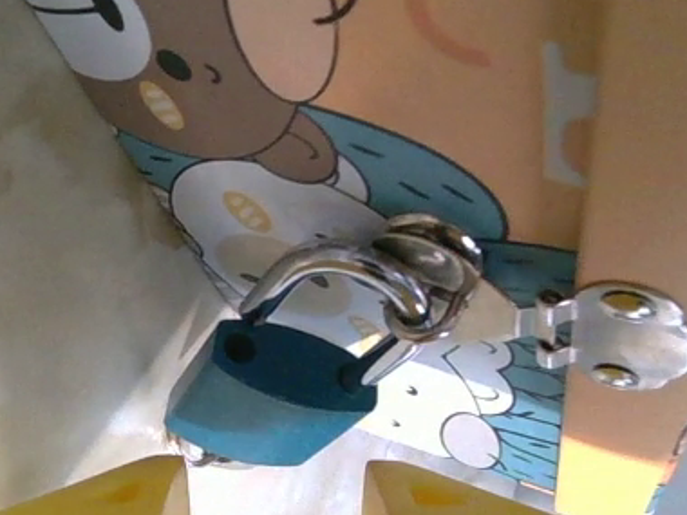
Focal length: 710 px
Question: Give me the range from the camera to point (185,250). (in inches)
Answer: 4 in

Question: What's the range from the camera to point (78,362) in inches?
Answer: 4 in

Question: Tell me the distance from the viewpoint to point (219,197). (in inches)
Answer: 4 in

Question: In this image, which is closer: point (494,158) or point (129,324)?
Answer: point (494,158)

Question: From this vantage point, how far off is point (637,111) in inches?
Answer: 2 in

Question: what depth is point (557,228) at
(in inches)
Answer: 3 in

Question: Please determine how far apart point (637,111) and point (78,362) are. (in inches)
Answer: 3 in

